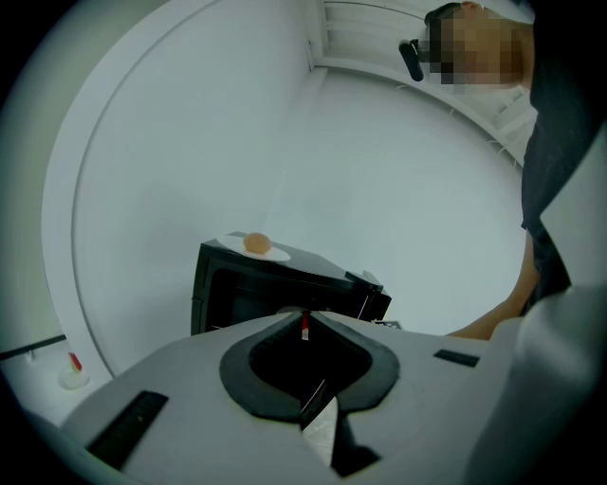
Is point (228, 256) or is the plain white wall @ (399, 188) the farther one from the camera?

plain white wall @ (399, 188)

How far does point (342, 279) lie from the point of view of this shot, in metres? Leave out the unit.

0.304

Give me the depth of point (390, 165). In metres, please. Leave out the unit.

0.902

